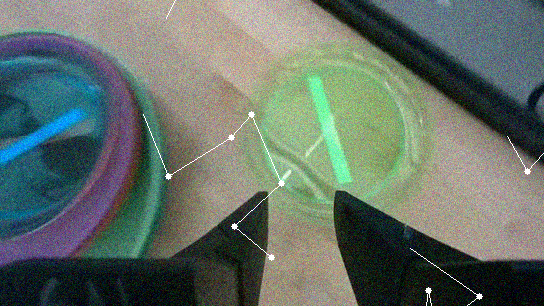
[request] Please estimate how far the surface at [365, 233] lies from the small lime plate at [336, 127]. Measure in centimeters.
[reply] It comes to 17.2 cm.
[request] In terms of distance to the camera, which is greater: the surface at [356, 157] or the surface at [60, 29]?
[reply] The surface at [60, 29], by depth.
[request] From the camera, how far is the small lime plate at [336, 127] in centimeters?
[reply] Its depth is about 24.0 cm.
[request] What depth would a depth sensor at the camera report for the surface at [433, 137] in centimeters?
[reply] Its depth is about 23.2 cm.
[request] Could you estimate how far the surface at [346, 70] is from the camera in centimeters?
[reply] Estimated at 24.9 cm.
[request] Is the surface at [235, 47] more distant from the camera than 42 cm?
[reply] No
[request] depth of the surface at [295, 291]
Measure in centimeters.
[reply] Close to 21.6 cm.
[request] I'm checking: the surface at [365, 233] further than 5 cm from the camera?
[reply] Yes
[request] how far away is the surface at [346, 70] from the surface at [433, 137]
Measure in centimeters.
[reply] That's roughly 9.5 cm.
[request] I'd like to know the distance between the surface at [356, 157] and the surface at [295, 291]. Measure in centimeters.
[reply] About 12.0 cm.
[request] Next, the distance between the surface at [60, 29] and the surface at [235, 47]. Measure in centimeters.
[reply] It comes to 18.3 cm.
